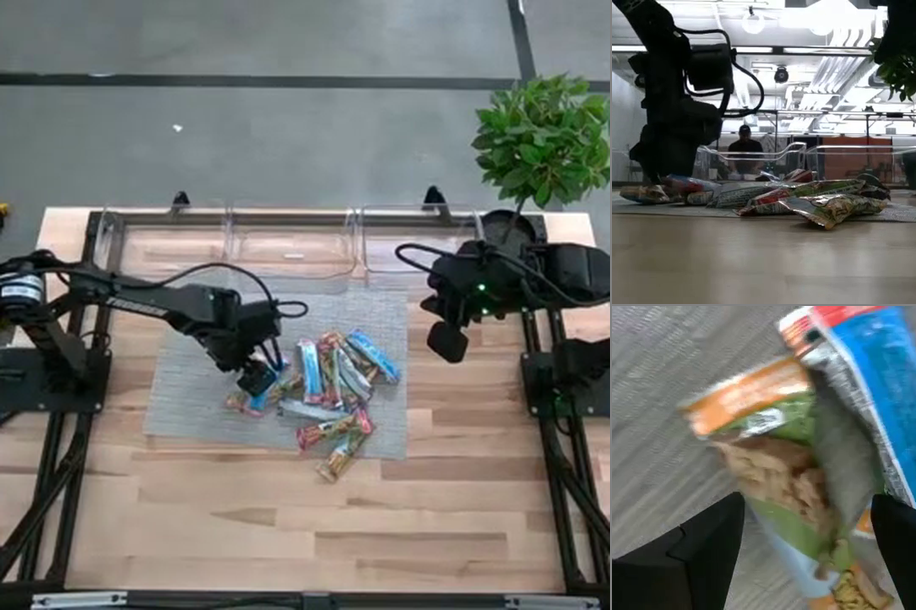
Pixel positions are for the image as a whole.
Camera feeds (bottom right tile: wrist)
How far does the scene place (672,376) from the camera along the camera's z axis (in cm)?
9.6

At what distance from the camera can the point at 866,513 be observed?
0.405 ft

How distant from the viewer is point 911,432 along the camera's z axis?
8.5 centimetres

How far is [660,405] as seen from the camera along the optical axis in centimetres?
9.8

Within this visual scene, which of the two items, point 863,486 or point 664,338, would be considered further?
point 863,486

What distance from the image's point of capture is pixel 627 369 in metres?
0.093

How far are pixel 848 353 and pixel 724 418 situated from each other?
43 mm

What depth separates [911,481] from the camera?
0.088 m

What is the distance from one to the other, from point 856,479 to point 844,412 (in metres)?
0.034

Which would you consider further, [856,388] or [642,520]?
[642,520]

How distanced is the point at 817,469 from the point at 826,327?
0.046 metres

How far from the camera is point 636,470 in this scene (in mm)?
103

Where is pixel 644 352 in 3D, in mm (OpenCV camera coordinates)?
(-38, -34, 92)

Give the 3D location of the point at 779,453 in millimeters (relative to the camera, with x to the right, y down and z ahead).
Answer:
(5, -1, 89)

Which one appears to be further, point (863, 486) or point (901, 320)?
point (863, 486)

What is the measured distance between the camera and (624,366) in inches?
3.64
